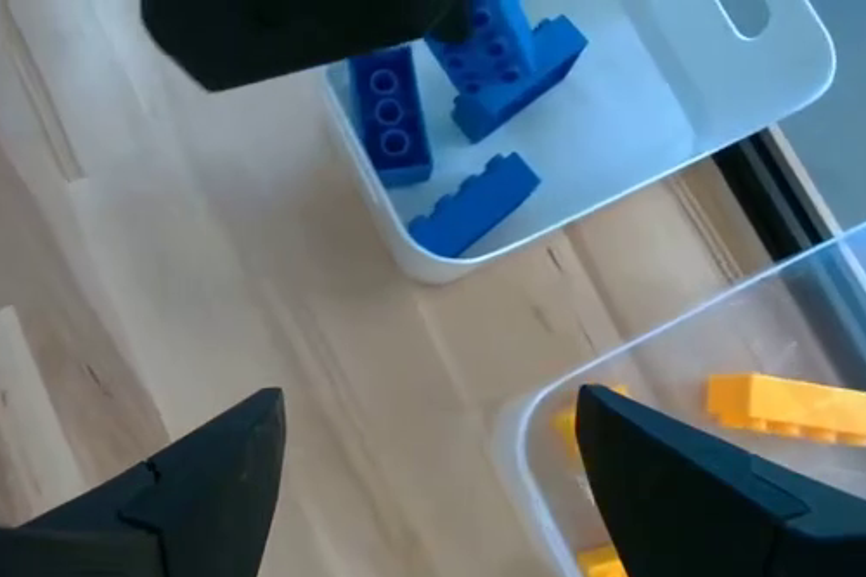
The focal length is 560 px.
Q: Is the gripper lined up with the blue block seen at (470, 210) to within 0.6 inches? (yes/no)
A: No
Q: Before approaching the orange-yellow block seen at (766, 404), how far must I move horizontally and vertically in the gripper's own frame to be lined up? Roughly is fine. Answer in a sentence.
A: To center the orange-yellow block seen at (766, 404) on the tool axis, the gripper moves 6 inches to the right and 3 inches down.
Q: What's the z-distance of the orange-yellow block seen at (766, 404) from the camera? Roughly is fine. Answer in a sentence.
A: Relative to the camera, the orange-yellow block seen at (766, 404) sits at a depth of 10 inches.
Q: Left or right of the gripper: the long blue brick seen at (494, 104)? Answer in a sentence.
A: Measured against the claw, the long blue brick seen at (494, 104) lies right.
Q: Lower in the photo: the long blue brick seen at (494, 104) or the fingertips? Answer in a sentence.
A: The fingertips are lower in the photo.
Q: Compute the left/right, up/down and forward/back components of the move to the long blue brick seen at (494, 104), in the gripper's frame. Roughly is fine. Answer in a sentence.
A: Measured from the fingertips in the gripper frame, the long blue brick seen at (494, 104) lies 2 inches to the right, 2 inches up and 8 inches forward.
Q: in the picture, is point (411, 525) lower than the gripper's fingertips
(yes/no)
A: Yes.
